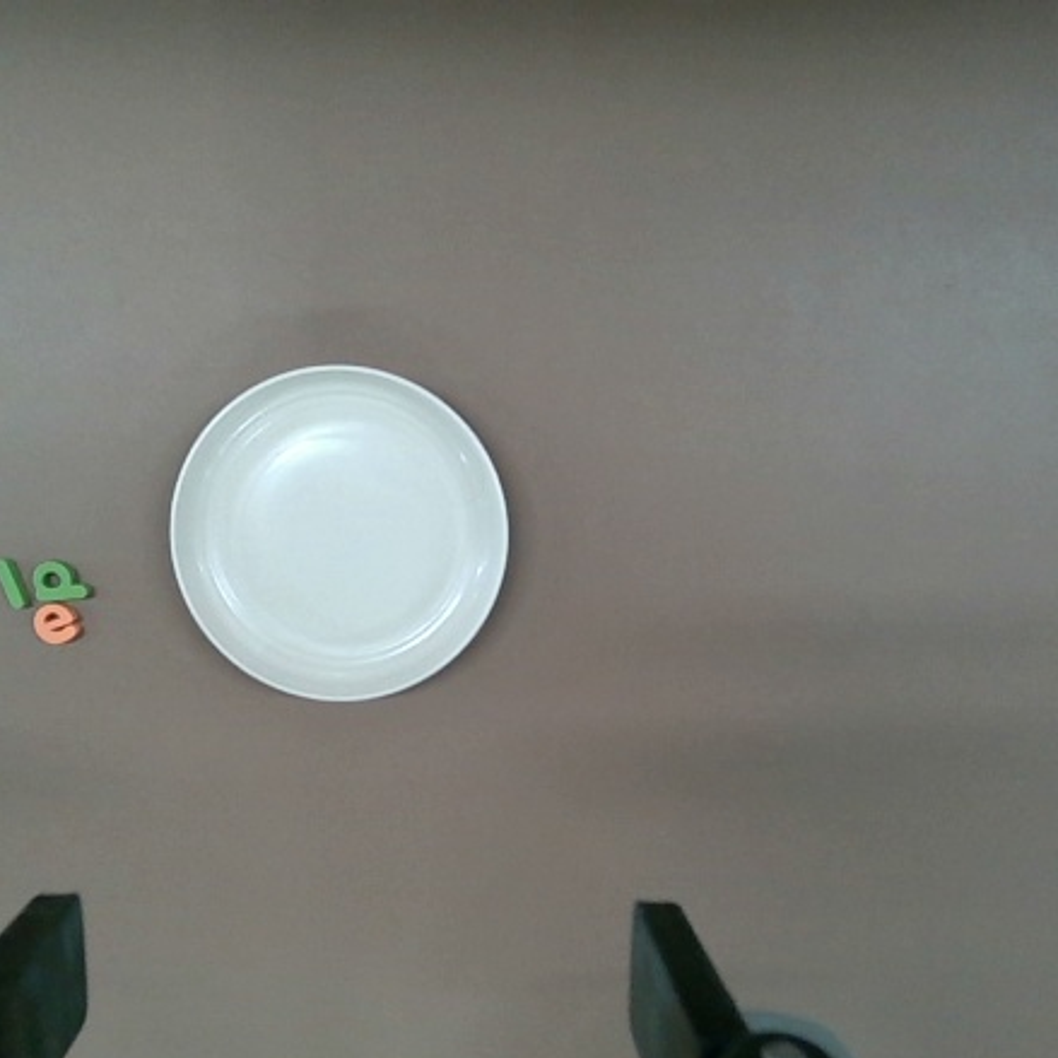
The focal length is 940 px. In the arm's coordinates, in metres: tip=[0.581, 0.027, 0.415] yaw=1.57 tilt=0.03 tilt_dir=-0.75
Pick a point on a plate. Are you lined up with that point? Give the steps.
Plate: pixel (338, 512)
Where the gripper would land: (417, 586)
Error right in the picture: about -0.047 m
Error up in the picture: about 0.046 m
Picture right, in the arm's axes = (cos(yaw), sin(yaw)) = (cos(1.57), sin(1.57)) = (0.001, 1.000)
Picture up, in the arm's axes = (-sin(yaw), cos(yaw)) = (-1.000, 0.001)
Move = error right * picture right + error up * picture up = -0.047 * (0.001, 1.000) + 0.046 * (-1.000, 0.001) = (-0.046, -0.047) m
Target = tip + move = (0.581, 0.027) + (-0.046, -0.047) = (0.535, -0.020) m
Distance to move = sqrt((-0.046)^2 + (-0.047)^2) = 0.066 m
Lined up (within 0.02 m)? 0.066 >= 0.02, so no
